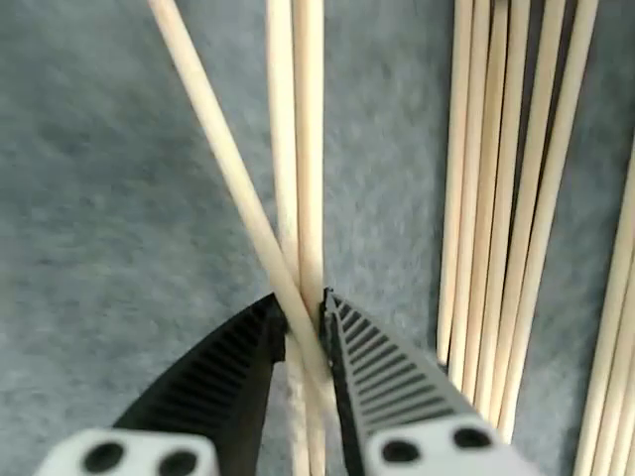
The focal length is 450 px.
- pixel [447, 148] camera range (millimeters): 158
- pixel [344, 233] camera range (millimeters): 171
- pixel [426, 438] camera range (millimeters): 75
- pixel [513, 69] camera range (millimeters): 146
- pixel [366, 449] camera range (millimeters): 75
